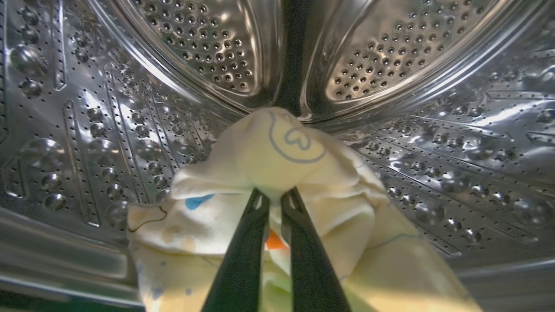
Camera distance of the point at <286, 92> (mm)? That's 270 millimetres.
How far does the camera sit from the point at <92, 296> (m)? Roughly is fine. About 0.09 metres.
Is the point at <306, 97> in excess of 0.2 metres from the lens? yep
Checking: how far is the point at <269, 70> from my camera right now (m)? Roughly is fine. About 0.26 metres from the camera.
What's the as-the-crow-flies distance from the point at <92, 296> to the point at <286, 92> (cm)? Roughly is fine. It comes to 25 centimetres.
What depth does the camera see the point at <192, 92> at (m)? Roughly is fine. It's about 0.26 metres away.
